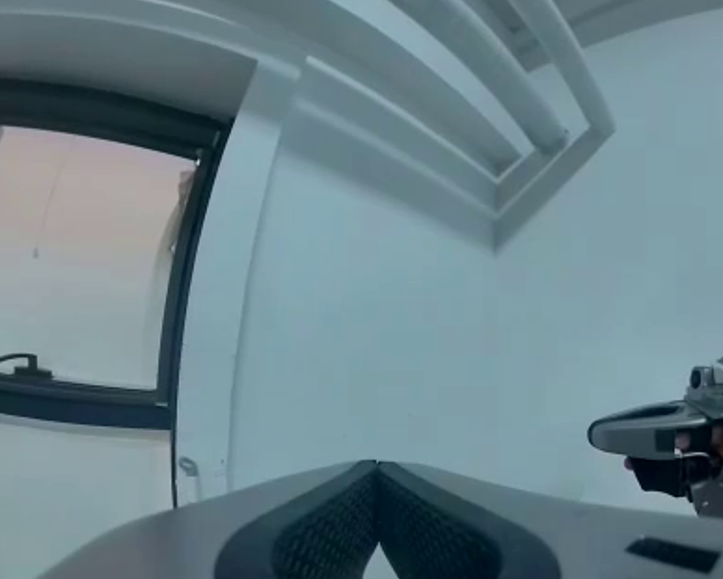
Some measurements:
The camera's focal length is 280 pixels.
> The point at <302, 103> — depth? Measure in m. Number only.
0.70
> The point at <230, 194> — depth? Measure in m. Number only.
0.55
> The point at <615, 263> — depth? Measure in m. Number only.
0.72
